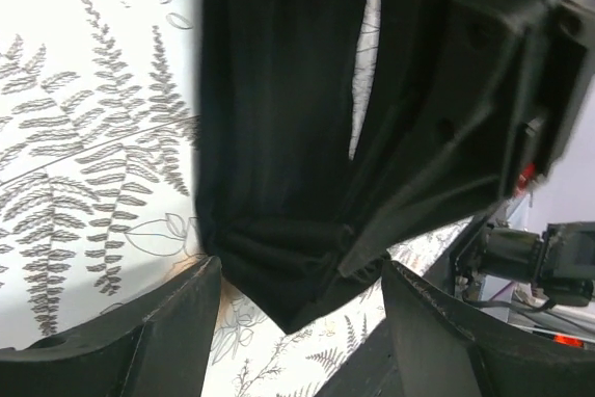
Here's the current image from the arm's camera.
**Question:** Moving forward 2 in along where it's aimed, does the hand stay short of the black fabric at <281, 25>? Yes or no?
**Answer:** yes

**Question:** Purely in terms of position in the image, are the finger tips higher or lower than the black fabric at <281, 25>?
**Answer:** lower

